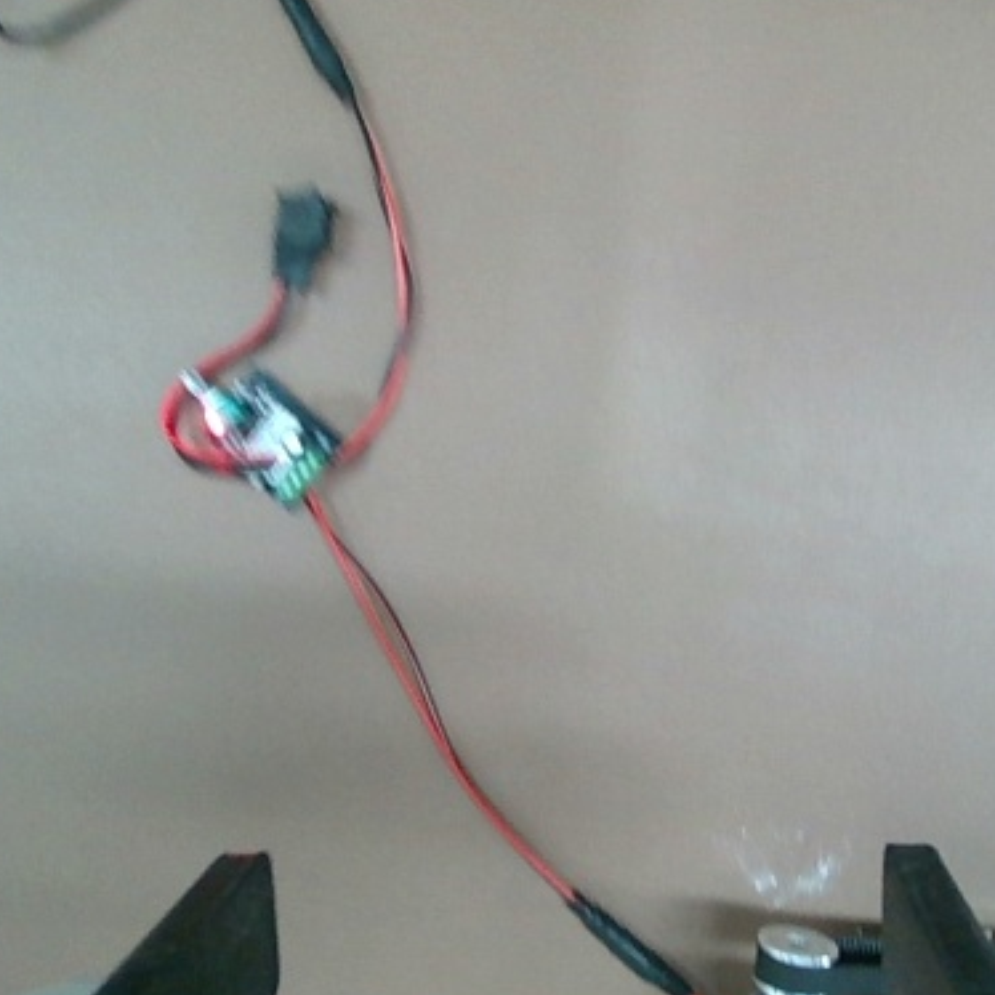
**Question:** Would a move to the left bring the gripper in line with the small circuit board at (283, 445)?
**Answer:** Yes

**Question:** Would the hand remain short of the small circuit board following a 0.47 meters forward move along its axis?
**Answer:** No

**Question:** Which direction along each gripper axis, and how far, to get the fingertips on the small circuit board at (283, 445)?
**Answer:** 0.133 meters to the left, 0.056 meters up and 0.243 meters forward

